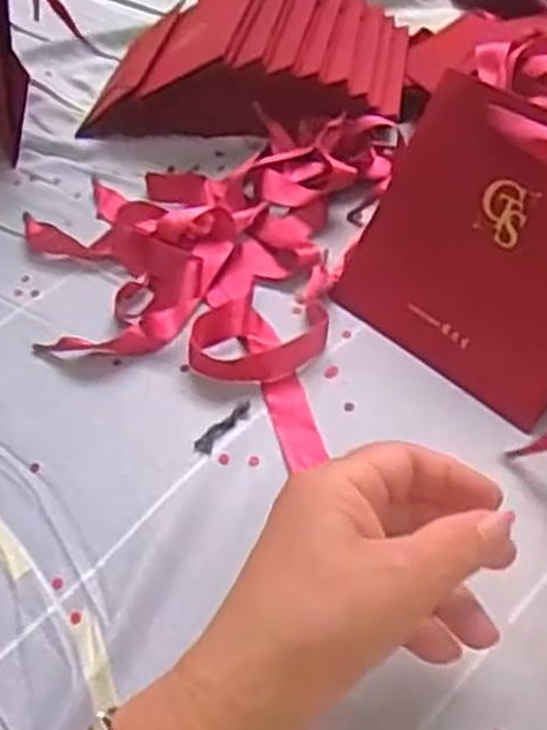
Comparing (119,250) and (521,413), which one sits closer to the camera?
(521,413)

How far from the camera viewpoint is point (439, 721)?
0.340m

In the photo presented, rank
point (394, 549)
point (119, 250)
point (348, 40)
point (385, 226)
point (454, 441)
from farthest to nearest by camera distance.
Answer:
point (348, 40), point (119, 250), point (385, 226), point (454, 441), point (394, 549)

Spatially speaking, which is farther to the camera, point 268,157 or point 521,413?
point 268,157

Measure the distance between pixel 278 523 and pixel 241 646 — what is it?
1.88 inches

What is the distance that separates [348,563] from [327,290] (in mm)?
257

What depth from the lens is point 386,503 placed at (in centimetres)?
31.6

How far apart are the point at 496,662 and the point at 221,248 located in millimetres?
289

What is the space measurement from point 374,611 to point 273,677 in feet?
0.122

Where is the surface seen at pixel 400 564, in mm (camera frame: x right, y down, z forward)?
(40, 63, 276)

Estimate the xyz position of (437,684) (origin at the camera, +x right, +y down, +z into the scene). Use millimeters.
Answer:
(65, 128, 348)

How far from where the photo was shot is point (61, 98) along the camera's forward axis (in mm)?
680

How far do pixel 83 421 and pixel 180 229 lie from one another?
14.3 cm

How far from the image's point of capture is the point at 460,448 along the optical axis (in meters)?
0.427

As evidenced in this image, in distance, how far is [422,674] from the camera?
0.350 metres

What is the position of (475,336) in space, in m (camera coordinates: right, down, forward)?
(0.105, -0.015, 0.457)

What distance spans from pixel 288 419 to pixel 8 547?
0.493 feet

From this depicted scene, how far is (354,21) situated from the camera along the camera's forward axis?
66.1cm

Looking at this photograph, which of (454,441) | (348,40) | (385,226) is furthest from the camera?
(348,40)

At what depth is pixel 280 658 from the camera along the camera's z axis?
0.254 meters

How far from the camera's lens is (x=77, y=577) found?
15.52 inches

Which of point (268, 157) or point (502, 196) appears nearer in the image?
point (502, 196)

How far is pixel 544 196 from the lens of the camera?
0.435 metres
